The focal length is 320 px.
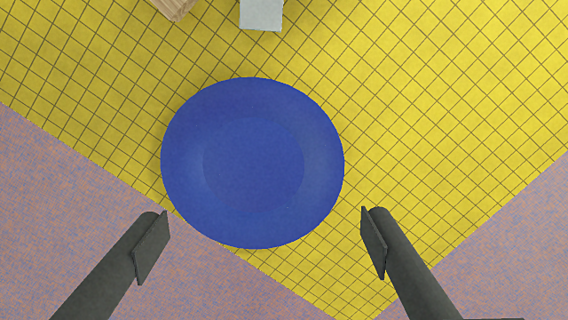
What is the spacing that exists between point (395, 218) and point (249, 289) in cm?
96.3

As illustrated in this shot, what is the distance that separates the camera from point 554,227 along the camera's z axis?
45.13 inches

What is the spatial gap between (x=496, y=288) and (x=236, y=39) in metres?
1.388

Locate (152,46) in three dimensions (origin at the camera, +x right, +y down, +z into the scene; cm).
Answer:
(-13.9, -11.9, 34.0)

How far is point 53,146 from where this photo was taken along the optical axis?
1039 millimetres

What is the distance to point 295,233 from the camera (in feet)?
1.313

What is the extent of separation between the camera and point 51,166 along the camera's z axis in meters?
1.063

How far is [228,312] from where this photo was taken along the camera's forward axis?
1.272 meters

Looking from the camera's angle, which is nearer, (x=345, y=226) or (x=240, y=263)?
(x=345, y=226)

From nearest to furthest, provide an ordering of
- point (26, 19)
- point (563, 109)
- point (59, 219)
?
point (26, 19), point (563, 109), point (59, 219)

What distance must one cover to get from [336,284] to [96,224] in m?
1.008

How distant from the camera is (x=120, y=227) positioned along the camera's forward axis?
1141 millimetres

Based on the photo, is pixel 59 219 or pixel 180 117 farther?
pixel 59 219

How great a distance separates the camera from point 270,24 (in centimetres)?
31.1

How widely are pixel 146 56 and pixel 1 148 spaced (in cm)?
103.7

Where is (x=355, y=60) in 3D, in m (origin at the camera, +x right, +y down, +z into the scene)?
(0.076, -0.107, 0.346)

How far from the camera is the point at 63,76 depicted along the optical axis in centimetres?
35.1
